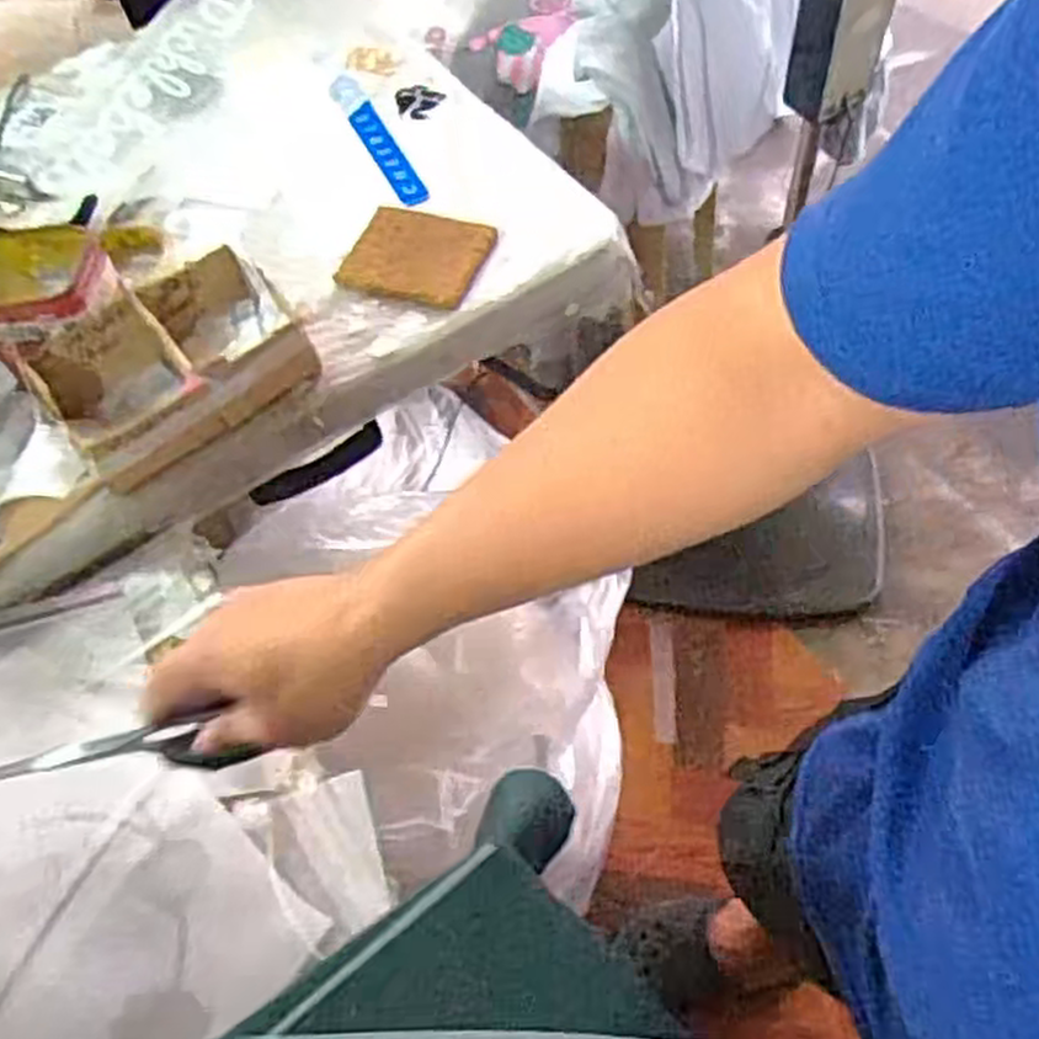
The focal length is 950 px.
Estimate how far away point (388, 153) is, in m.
0.887
